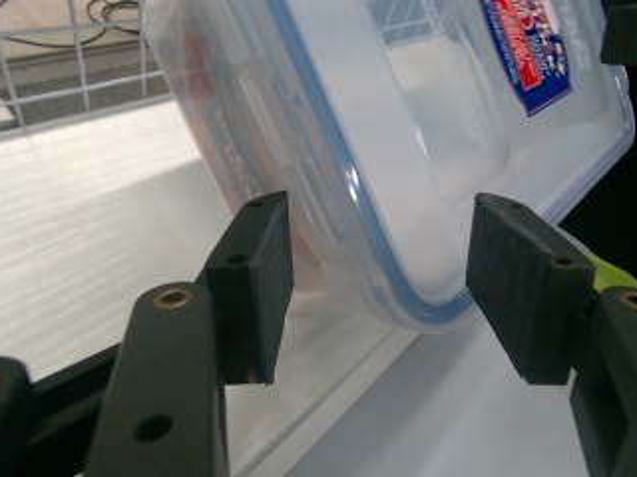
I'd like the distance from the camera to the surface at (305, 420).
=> about 31.1 cm
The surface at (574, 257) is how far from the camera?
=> about 7.7 cm
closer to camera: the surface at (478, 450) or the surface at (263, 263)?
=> the surface at (263, 263)
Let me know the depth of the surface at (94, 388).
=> about 7.4 cm
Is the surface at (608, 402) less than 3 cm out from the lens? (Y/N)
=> N
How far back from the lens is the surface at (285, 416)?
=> about 30.9 cm
